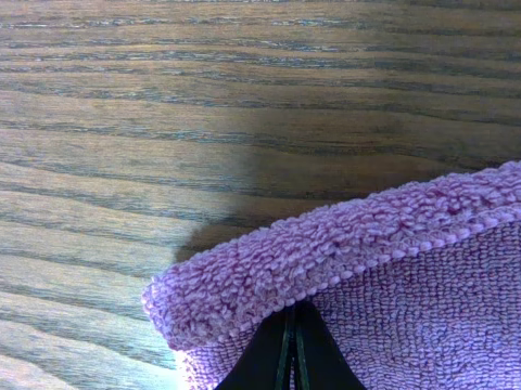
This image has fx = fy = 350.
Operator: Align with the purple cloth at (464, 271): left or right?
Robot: right
